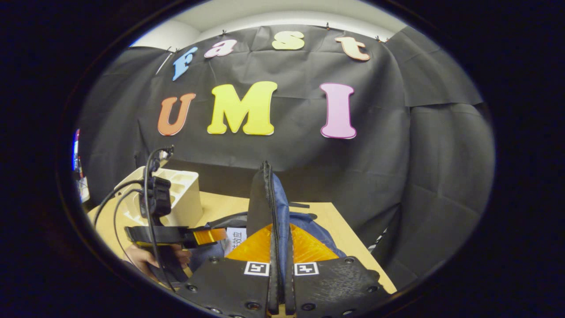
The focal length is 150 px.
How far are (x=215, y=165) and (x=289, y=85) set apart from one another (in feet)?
1.942

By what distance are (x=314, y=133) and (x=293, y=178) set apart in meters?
0.258

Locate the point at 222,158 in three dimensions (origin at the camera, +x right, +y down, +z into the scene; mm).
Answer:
(-276, -79, 687)

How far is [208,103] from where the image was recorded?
65.0cm

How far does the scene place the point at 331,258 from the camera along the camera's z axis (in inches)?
2.95

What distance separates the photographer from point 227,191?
74.1cm

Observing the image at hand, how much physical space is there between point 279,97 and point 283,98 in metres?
0.019

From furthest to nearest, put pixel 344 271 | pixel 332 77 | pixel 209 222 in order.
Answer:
pixel 332 77 > pixel 209 222 > pixel 344 271

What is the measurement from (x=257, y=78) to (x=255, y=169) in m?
0.544

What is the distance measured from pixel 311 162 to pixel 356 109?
1.206ft

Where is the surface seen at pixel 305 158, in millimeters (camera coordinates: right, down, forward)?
(124, -73, 644)

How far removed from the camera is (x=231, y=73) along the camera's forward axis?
604 mm

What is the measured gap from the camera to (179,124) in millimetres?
683

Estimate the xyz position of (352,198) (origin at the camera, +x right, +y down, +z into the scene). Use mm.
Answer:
(382, 153, 662)

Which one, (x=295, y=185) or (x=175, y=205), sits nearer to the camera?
(x=175, y=205)

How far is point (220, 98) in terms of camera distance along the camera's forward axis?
639 mm

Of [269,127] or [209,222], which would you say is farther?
[269,127]

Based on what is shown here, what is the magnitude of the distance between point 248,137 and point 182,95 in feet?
2.016

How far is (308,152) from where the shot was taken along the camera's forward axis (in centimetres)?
63.4

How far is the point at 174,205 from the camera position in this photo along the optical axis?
1.029ft

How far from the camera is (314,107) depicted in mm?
589

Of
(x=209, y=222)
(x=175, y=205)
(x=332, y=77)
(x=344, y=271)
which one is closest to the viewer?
(x=344, y=271)
